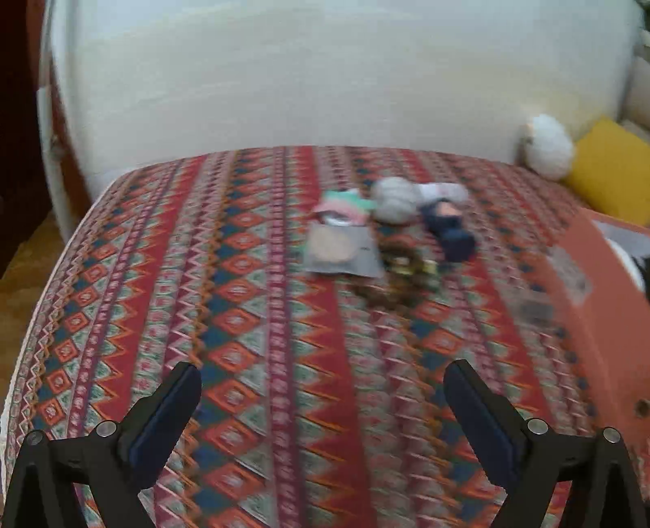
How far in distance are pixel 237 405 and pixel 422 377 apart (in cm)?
16.9

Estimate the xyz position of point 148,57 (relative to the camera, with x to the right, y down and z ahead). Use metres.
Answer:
(-0.366, -0.450, 0.425)

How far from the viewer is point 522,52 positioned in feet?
1.525

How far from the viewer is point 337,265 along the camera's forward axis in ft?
1.077

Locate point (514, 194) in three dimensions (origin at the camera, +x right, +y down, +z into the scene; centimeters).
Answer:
(39.8, -16.3, 51.9)

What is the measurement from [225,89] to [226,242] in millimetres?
382

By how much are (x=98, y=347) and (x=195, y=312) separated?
122 millimetres

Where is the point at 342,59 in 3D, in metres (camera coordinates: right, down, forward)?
(0.040, -0.436, 0.502)

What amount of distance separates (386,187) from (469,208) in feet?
0.597

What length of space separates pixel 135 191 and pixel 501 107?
0.846 m

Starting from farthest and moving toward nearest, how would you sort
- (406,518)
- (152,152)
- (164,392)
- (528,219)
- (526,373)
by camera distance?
1. (152,152)
2. (528,219)
3. (526,373)
4. (406,518)
5. (164,392)

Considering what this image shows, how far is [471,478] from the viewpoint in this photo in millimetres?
191

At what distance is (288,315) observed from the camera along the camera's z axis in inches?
11.78

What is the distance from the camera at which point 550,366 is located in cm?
26.4

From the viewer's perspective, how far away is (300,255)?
14.05 inches

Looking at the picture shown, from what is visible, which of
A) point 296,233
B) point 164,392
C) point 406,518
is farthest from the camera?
point 296,233

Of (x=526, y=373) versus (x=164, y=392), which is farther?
(x=526, y=373)

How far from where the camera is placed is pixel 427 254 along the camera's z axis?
374 millimetres

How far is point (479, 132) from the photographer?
2.066ft

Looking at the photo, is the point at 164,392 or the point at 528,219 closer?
the point at 164,392

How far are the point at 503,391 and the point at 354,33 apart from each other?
2.137 ft

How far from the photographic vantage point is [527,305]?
1.065 feet
